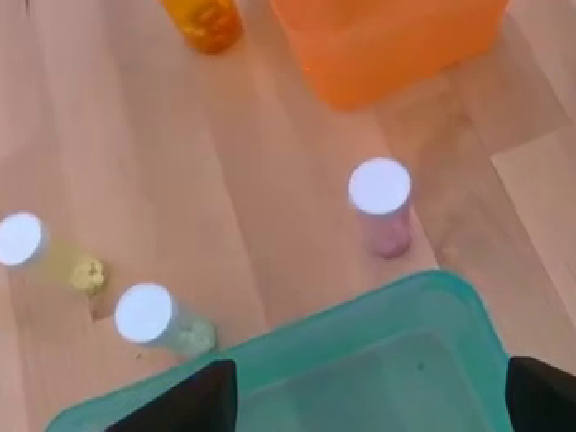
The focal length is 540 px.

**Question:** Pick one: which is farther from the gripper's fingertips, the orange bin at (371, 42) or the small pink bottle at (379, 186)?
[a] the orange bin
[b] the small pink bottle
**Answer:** a

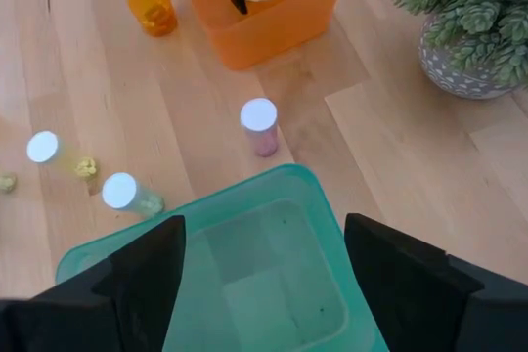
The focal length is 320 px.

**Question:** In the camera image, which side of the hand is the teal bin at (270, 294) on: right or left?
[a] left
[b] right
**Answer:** b

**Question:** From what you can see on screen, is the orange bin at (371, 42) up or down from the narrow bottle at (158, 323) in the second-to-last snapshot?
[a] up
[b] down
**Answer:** a

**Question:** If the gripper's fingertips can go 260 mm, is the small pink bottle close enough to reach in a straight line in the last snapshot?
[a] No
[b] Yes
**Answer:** b

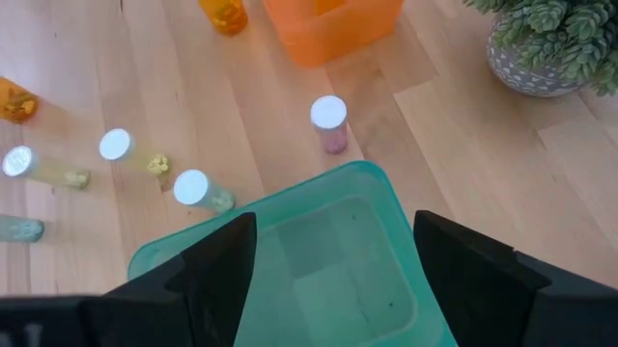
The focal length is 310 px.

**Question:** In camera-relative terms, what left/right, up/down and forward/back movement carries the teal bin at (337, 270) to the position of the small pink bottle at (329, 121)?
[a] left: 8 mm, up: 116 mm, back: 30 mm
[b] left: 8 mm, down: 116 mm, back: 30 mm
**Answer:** a

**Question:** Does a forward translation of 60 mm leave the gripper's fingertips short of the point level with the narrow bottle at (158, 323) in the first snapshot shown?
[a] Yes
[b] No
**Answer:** a

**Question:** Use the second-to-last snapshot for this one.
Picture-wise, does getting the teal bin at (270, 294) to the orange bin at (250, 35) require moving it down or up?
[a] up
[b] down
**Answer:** a

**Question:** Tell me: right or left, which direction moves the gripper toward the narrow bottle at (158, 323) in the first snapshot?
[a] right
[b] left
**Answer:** b

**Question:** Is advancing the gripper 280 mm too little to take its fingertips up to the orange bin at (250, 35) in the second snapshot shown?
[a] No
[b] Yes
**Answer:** a

